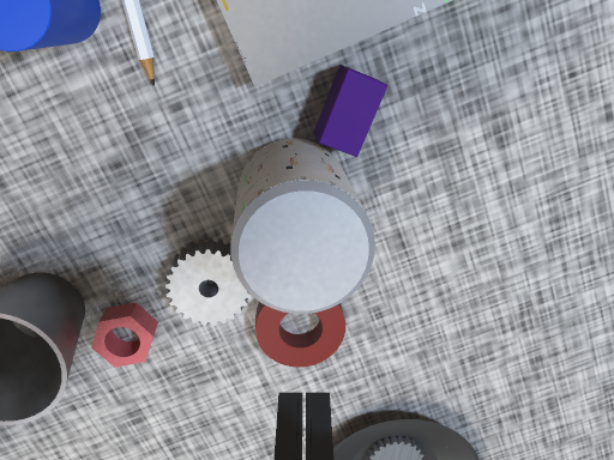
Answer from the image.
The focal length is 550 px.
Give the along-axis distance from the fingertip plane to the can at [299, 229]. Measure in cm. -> 11.8 centimeters from the fingertips.
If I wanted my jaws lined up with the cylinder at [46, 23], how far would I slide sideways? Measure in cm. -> That's 11.9 centimeters left.
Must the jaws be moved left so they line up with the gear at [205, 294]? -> yes
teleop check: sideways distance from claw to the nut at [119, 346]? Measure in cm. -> It comes to 13.6 centimeters left.
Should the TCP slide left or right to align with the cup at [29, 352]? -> Left for the cup at [29, 352].
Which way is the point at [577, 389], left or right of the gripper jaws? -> Should be right.
